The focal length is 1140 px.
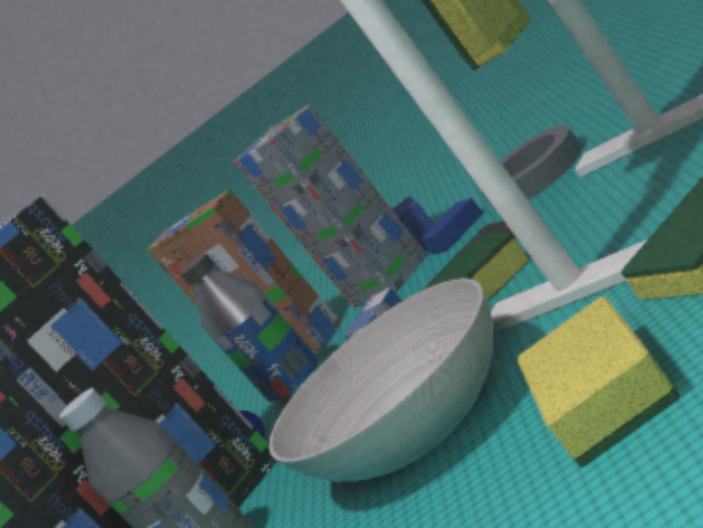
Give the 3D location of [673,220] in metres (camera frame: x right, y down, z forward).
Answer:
(0.217, -0.030, 0.754)

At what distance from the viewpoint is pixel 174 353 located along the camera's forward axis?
0.936 meters

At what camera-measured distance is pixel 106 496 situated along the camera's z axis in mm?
821

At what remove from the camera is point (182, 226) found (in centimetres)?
113.9

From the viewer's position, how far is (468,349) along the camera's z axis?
73.7 cm

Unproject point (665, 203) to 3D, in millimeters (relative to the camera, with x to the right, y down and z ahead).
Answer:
(242, -47, 862)

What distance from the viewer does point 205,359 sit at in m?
1.453

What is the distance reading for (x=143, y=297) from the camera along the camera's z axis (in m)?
2.208

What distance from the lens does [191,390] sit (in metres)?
0.937

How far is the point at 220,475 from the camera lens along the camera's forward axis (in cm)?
93.4

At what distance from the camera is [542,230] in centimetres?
81.1
